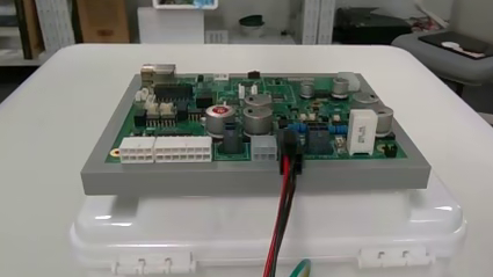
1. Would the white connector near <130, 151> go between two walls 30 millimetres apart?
Yes.
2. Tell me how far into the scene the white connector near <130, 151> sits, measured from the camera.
256 millimetres.
